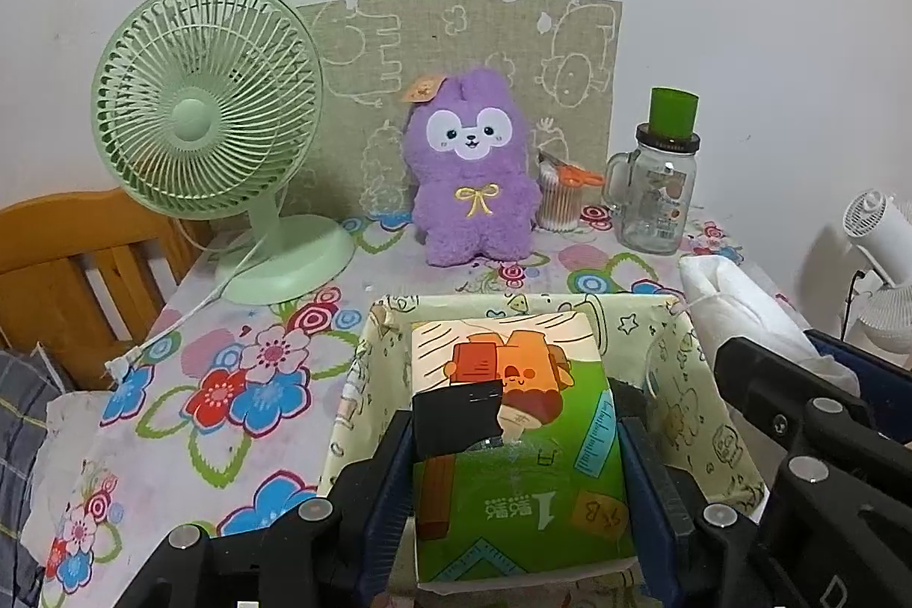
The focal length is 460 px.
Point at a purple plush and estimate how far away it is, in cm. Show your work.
Position in the image: (477, 201)
Opposite edges: (415, 175), (526, 160)
Size in the image = sqrt((526 - 415)^2 + (175 - 160)^2) = 112 px
True size ≈ 12.0 cm
Distance = focal length * true size / size in the image = 460 * 12.0 / 112 = 49.3 cm
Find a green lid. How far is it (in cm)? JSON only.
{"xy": [672, 107], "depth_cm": 42.7}
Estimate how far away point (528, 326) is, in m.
0.124
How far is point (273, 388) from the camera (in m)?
0.337
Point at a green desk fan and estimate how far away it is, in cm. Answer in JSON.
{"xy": [207, 83], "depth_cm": 25.8}
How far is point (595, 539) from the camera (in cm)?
9.2
